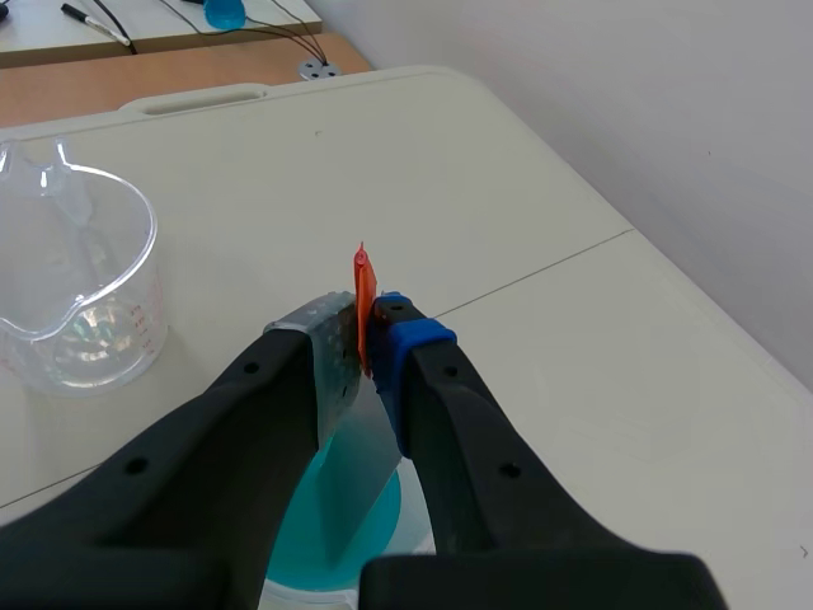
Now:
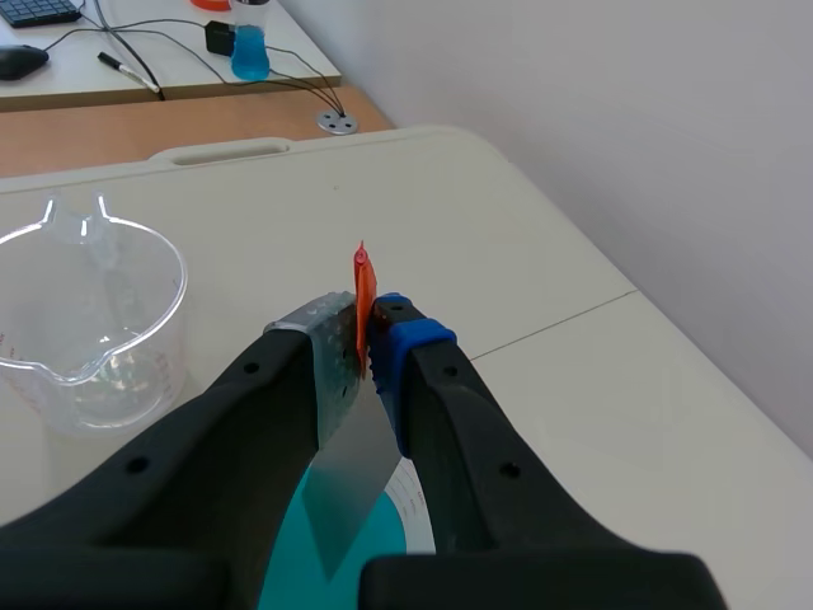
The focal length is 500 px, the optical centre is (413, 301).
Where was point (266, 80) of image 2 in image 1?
[242, 28]
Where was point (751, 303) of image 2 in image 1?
[751, 238]
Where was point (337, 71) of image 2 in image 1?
[317, 17]
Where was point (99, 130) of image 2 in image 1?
[70, 88]
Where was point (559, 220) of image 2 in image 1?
[552, 159]
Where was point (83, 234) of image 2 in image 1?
[43, 185]
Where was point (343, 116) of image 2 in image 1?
[326, 64]
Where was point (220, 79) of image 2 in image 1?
[194, 29]
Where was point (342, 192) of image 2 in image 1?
[324, 138]
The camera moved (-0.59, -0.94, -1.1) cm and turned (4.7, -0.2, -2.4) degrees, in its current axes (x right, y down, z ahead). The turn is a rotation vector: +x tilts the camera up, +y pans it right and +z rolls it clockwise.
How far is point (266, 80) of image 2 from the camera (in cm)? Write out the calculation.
Same point in image 1: (242, 28)
Lens distortion: small
With the camera's turn undone = (242, 28) rotated by (-4.7, 0.2, 2.4) degrees = (261, 73)
Parallax in y = 73 − 80 = -7 px, too small to triangulate
Estimated depth ≈ 92.2 cm
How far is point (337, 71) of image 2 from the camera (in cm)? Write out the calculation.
Same point in image 1: (317, 17)
Lens distortion: small
With the camera's turn undone = (317, 17) rotated by (-4.7, 0.2, 2.4) degrees = (333, 66)
Parallax in y = 66 − 71 = -5 px, too small to triangulate
Estimated depth ≈ 99.7 cm
